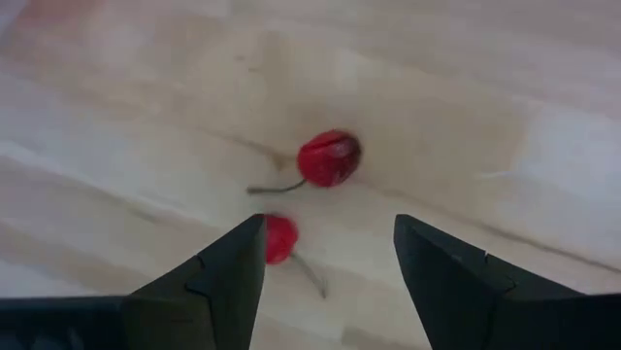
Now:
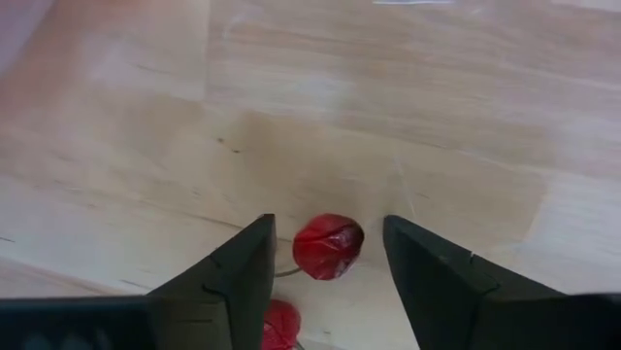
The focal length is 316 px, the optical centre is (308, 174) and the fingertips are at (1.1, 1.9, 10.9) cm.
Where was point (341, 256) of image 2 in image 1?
[340, 164]
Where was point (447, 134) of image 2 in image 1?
[445, 61]
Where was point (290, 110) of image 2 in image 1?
[305, 31]
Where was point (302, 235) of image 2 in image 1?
[306, 146]
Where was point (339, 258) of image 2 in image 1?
[337, 167]
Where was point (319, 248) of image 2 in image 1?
[321, 157]
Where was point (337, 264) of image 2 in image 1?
[335, 173]
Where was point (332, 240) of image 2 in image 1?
[333, 149]
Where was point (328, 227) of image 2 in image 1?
[330, 138]
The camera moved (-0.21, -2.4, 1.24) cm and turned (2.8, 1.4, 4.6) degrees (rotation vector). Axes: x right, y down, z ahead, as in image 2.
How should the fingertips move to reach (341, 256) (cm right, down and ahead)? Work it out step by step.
Same point in image 1: (340, 164)
Lens distortion: small
Corrected for the turn = (340, 164) rotated by (-2.8, -1.4, -4.6) degrees = (332, 177)
Shift in y = 177 - 256 = -79 px
Pixels from centre = 177 - 174 = 3 px
Depth = (focal length * move down - pixels from centre * move ahead) / shift = (316 * (-2.4) - 3 * 1.24) / (-79) = (-758.4 - 3.72) / (-79) = -762.12 / (-79) = 9.6 cm
Right of the camera = (x - centre x) * depth / focal length = (341 - 308) * 9.6 / 316 = 1.0 cm
Down from the camera = (y - centre y) * depth / focal length = (256 - 174) * 9.6 / 316 = 2.5 cm
From the fingertips = (right, down, depth) - fingertips = (1.0, 2.5, 9.6) - (1.1, 1.9, 10.9) = (-0.1, 0.6, -1.3) cm
Would closing now pinch that exact spot? yes
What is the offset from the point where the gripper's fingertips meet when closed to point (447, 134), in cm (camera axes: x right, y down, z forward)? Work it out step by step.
Same point in image 1: (445, 61)
Lens distortion: small
Corrected for the turn = (445, 61) rotated by (-2.8, -1.4, -4.6) degrees = (425, 69)
Shift in y = 69 - 134 = -65 px
Pixels from centre = 69 - 174 = -105 px
Depth = (focal length * move down - pixels from centre * move ahead) / shift = (316 * (-2.4) - (-105) * 1.24) / (-65) = (-758.4 - (-130.2)) / (-65) = -628.2 / (-65) = 9.7 cm
Right of the camera = (x - centre x) * depth / focal length = (447 - 308) * 9.7 / 316 = 4.3 cm
Down from the camera = (y - centre y) * depth / focal length = (134 - 174) * 9.7 / 316 = -1.2 cm
From the fingertips = (right, down, depth) - fingertips = (4.3, -1.2, 9.7) - (1.1, 1.9, 10.9) = (3.2, -3.1, -1.2) cm
Would closing now pinch that exact spot? no
